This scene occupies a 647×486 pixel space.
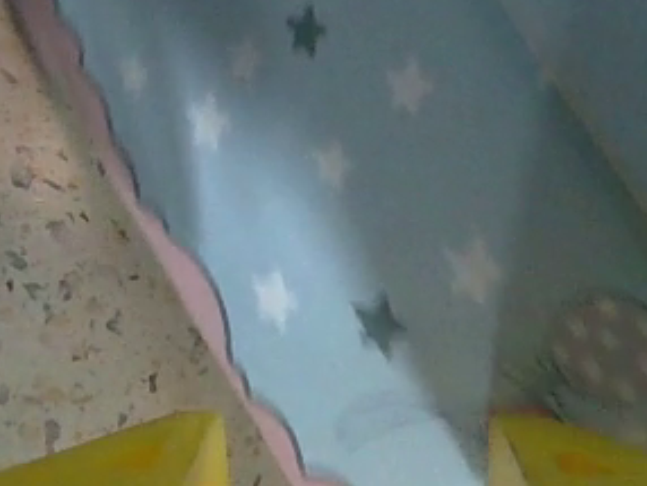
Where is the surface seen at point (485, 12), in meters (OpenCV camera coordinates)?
(0.016, -0.023, 0.084)

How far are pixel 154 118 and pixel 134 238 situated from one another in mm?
25

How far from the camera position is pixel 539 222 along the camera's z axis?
88 millimetres

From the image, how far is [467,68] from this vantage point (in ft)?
0.284

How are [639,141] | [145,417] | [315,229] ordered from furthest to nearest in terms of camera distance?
[145,417] > [315,229] > [639,141]

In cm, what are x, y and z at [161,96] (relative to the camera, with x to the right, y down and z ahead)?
(-2.0, -1.8, 10.8)

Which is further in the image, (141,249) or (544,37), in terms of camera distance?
(141,249)

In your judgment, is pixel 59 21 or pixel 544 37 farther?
pixel 59 21

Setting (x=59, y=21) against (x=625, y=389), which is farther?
(x=59, y=21)

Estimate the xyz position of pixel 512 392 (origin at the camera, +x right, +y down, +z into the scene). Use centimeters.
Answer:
(2.0, 1.6, 9.5)

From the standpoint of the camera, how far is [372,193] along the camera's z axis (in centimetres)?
9.6

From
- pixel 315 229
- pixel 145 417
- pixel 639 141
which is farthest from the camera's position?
pixel 145 417

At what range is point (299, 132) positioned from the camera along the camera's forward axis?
98mm

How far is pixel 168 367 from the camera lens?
0.127 metres

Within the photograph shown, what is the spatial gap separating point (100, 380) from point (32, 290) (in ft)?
0.049

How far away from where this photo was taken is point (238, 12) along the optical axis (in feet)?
0.322

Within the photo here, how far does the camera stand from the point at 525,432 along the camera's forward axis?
3.36 inches

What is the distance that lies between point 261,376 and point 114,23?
0.048 m

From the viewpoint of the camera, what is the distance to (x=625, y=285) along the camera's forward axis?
0.282 feet

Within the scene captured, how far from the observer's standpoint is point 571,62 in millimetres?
81

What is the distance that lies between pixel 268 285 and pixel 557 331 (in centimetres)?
3.5

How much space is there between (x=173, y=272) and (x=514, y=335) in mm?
45

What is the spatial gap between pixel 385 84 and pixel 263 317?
0.034 metres
